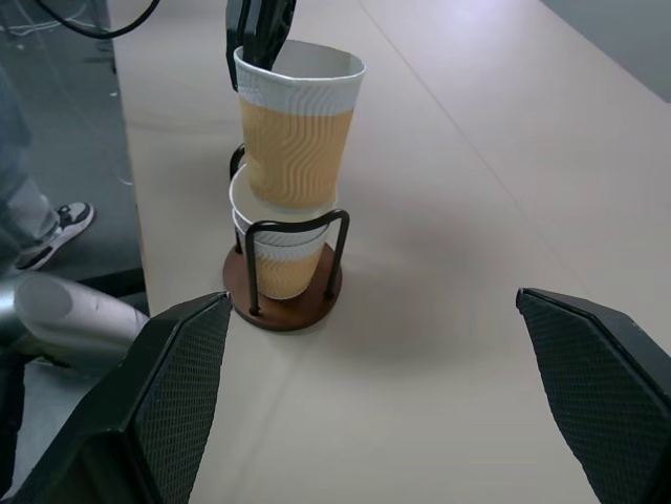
i need the depth for the spot at pixel x=329, y=133
(Unit: inches)
Answer: 9
Which has the lower depth value, the spot at pixel x=258, y=102 or the spot at pixel x=298, y=219?
Answer: spot at pixel x=258, y=102
How far does the stacked cups at x=277, y=247 lie from the point of view of this shot, in inches?
Answer: 11
